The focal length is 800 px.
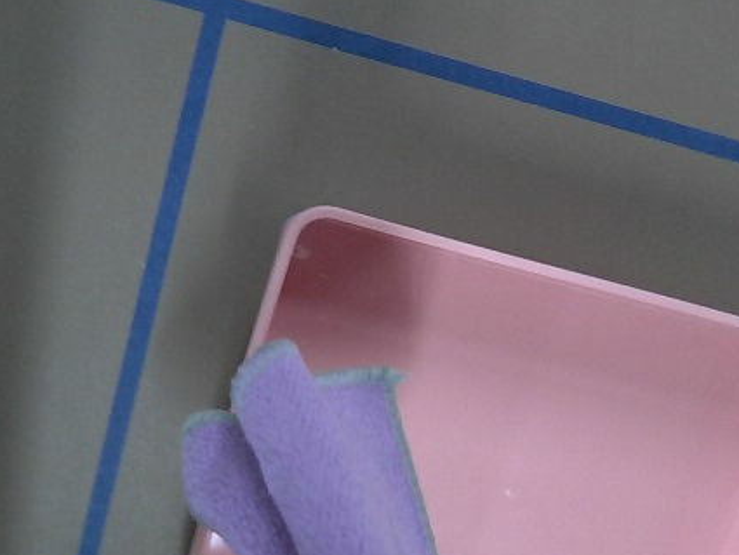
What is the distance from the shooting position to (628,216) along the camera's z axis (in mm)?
413

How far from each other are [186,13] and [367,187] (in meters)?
0.114

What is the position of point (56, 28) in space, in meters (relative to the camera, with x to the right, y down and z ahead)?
(-0.138, -0.110, 0.349)

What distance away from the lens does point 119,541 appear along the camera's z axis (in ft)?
1.290

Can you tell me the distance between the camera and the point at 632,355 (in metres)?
0.423

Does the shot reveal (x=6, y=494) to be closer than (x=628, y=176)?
Yes

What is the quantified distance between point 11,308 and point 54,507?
102 mm

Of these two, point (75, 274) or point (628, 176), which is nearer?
point (75, 274)

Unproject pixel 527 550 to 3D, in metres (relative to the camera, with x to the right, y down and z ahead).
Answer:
(0.084, 0.145, 0.432)

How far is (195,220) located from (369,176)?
0.085m

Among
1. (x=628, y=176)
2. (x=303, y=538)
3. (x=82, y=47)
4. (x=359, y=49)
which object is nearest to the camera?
(x=303, y=538)

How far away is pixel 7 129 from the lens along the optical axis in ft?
1.155

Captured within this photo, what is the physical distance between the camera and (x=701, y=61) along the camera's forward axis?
1.336ft

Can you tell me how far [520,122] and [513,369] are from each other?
0.400 feet

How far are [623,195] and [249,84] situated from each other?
0.628ft

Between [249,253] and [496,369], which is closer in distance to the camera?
[249,253]

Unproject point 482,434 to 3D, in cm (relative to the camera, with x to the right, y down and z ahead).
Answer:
(5.7, 8.0, 41.5)

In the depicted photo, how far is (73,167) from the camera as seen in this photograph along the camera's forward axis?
360mm

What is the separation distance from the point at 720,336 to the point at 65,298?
0.330 metres

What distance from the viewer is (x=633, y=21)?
1.305ft

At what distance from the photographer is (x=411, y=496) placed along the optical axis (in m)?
0.212

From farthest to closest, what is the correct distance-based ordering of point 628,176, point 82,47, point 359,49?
point 628,176 → point 359,49 → point 82,47

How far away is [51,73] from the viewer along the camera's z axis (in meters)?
0.352
